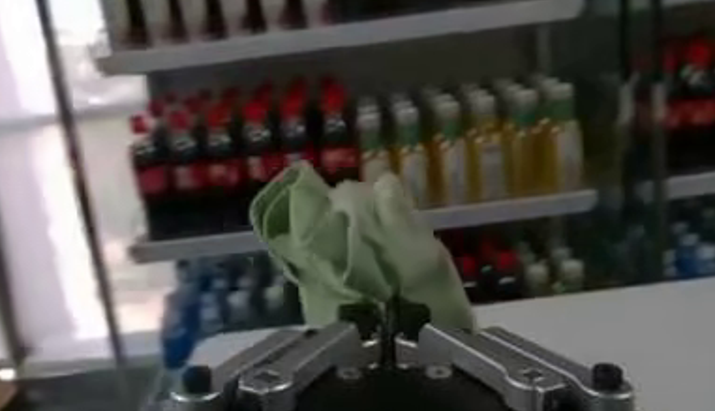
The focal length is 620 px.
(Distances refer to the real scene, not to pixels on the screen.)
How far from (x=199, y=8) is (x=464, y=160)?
56.1cm

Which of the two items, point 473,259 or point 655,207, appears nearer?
point 655,207

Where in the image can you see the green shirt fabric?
[353, 248]

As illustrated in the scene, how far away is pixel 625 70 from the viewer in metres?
1.023

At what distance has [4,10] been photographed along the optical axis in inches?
65.47

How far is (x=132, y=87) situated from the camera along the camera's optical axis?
5.263 feet

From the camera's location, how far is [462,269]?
1199 mm

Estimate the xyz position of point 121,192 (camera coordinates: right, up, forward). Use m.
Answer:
(-0.666, 0.038, 1.727)

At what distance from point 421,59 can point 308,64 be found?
0.259m

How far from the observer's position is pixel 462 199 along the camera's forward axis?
1.176 metres

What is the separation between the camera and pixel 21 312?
192.1 cm

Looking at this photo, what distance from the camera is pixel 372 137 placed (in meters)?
1.144

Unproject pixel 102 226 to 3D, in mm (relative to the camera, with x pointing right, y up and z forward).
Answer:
(-732, -58, 1763)

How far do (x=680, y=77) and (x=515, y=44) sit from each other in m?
0.391

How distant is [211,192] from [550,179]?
2.100 ft

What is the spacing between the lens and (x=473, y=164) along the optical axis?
1165 mm

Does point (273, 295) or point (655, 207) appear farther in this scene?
point (273, 295)

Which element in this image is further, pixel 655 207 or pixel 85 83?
pixel 85 83
